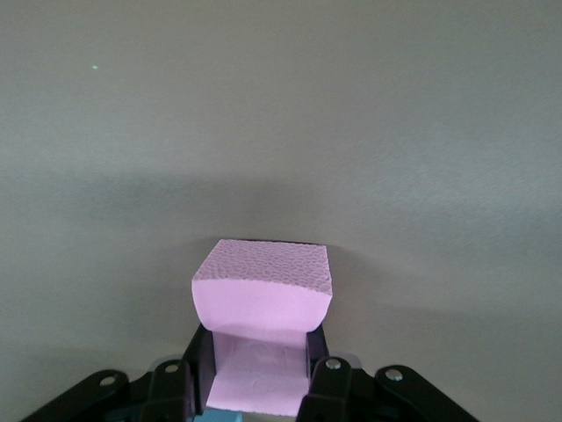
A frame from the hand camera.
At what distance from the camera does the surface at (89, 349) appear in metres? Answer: 0.223 m
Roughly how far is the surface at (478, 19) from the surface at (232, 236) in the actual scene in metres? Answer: 0.187 m
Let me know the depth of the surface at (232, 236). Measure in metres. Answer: 0.210 m
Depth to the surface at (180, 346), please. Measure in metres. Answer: 0.215 m
